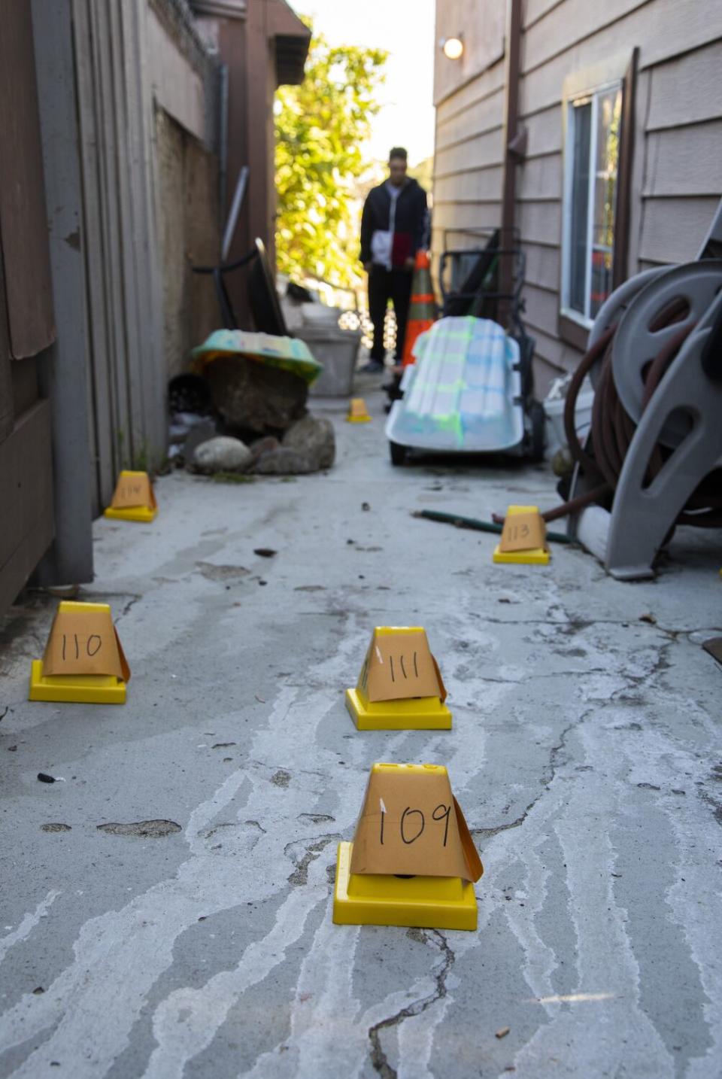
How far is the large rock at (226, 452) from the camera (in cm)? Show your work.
Edge pixels: (192, 457), (252, 455)
Real size parallel to the image plane ≈ 33.8 cm
Size in pixels = √((252 - 192)² + (457 - 455)²) = 60 px
Focal length ≈ 1150 px
Depth = focal length × real size / size in pixels = 1150 × 33.8 / 60 = 647.8 cm
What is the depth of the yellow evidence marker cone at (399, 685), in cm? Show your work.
Edge pixels: (345, 692), (446, 692)
Real size parallel to the image plane ≈ 25.7 cm
Size in pixels = 446 - 345 = 101 px
Depth = focal length × real size / size in pixels = 1150 × 25.7 / 101 = 292.6 cm
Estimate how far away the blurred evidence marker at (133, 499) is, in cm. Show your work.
Edge pixels: (104, 512), (157, 512)
Real size parallel to the image plane ≈ 24.3 cm
Size in pixels = 157 - 104 = 53 px
Depth = focal length × real size / size in pixels = 1150 × 24.3 / 53 = 527.3 cm
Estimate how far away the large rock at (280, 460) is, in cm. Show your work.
Edge pixels: (252, 465), (315, 465)
Real size parallel to the image plane ≈ 35.9 cm
Size in pixels = 315 - 252 = 63 px
Depth = focal length × real size / size in pixels = 1150 × 35.9 / 63 = 655.3 cm
